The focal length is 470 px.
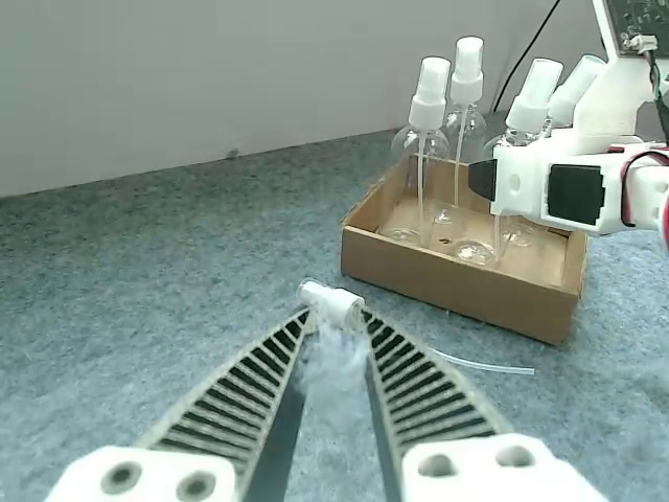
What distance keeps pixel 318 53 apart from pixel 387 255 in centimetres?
27.0

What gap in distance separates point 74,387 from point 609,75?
1.010 ft

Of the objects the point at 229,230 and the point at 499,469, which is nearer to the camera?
the point at 499,469

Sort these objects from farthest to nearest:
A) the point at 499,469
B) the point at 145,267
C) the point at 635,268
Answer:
1. the point at 635,268
2. the point at 145,267
3. the point at 499,469

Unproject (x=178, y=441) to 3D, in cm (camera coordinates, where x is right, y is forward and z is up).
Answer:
(-2.8, 8.5, -3.5)

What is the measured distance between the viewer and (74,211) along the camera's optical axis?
0.388 metres

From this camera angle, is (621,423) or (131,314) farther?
(131,314)

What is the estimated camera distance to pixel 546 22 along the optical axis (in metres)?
0.635

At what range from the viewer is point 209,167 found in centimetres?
47.2

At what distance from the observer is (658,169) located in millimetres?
183

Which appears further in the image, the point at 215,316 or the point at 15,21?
the point at 15,21

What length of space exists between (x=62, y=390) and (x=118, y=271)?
0.336 feet

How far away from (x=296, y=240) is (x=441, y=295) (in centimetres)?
12.6

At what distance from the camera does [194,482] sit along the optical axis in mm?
73

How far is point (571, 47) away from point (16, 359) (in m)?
0.764

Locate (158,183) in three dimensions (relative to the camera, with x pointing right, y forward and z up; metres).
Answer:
(-0.163, 0.437, 0.061)

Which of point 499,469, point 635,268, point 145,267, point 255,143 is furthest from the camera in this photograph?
point 255,143

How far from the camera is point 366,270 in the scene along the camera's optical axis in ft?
1.082

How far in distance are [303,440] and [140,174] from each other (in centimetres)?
32.2

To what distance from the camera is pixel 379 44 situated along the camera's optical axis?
0.516 m

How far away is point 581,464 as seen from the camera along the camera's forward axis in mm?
232

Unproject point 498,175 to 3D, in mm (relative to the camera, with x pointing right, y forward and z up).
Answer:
(93, 270, 42)

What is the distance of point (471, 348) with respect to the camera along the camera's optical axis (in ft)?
0.956
